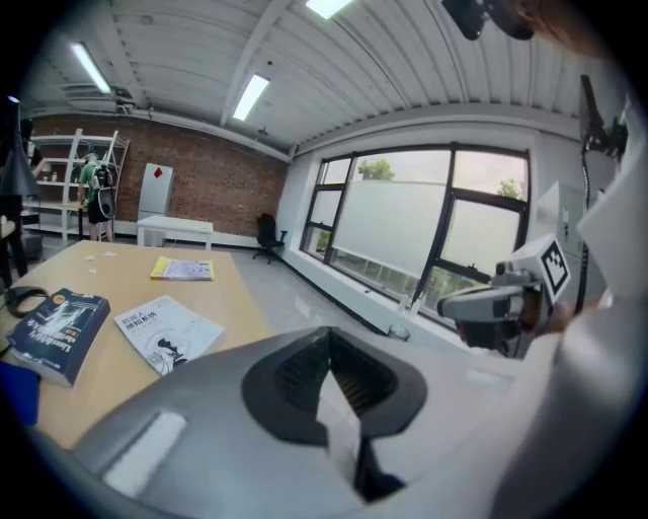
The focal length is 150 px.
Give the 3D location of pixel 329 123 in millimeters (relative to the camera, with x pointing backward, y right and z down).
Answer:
(-2266, 61, -2306)

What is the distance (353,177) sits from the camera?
2643mm

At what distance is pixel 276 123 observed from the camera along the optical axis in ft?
8.036

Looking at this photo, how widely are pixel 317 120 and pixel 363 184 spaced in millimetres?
1475

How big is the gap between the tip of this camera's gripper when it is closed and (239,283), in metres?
0.636

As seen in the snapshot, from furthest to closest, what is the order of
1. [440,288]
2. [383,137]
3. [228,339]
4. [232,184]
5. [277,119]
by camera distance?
[232,184] → [277,119] → [383,137] → [440,288] → [228,339]

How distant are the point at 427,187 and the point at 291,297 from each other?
2404 mm

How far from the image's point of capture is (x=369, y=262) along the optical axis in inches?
92.81

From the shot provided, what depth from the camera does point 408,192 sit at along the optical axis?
1886 millimetres

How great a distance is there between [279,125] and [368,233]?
2.809m

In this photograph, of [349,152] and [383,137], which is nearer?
[383,137]

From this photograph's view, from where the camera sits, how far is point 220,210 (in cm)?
308.2

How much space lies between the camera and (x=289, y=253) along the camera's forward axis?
10.989 feet

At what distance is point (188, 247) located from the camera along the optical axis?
2.591 m

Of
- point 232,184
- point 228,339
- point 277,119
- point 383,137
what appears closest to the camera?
point 228,339

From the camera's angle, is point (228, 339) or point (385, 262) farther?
point (385, 262)

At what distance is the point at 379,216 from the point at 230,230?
3348 millimetres

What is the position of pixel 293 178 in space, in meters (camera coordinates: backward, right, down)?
(-3.592, -0.831, -1.833)

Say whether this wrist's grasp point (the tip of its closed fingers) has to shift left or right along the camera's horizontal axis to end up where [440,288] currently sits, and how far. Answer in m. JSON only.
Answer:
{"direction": "right", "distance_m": 1.341}

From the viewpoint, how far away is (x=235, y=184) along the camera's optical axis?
123.33 inches

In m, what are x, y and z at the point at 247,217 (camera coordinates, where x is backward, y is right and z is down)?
(-3.550, -1.976, -0.862)

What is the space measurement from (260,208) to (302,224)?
128.5cm

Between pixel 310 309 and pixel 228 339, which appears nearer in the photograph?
pixel 228 339

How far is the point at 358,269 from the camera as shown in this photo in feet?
8.145

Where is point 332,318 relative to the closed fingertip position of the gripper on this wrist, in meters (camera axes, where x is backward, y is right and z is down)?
(-1.764, 0.075, 0.814)

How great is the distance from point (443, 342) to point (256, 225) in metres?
4.254

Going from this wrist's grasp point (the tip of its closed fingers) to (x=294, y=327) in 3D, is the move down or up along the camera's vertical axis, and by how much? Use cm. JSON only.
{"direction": "down", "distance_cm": 75.8}
